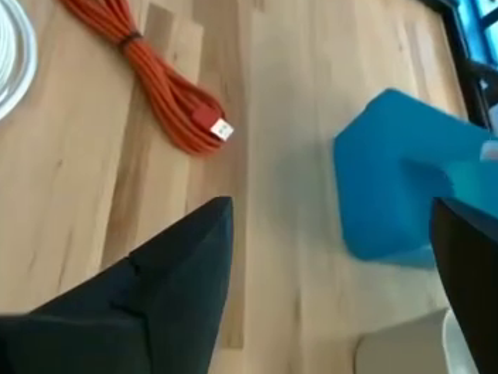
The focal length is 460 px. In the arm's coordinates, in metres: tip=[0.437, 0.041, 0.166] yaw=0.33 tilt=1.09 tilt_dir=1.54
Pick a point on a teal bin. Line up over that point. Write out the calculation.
Teal bin: at (415, 176)
Going straight down, the gripper lands at: (123, 340)
Gap right in the picture ~ 0.242 m
Gap up in the picture ~ 0.175 m
Picture right, in the arm's axes = (cos(yaw), sin(yaw)) = (cos(0.33), sin(0.33)) = (0.946, 0.324)
Picture up, in the arm's axes = (-sin(yaw), cos(yaw)) = (-0.324, 0.946)
Move = gap right * picture right + gap up * picture up = 0.242 * (0.946, 0.324) + 0.175 * (-0.324, 0.946) = (0.172, 0.244) m
Target = tip + move = (0.437, 0.041) + (0.172, 0.244) = (0.609, 0.285) m
Distance to move = sqrt(0.172**2 + 0.244**2) = 0.299 m
Already lined up (within 0.02 m)? 0.299 >= 0.02, so no
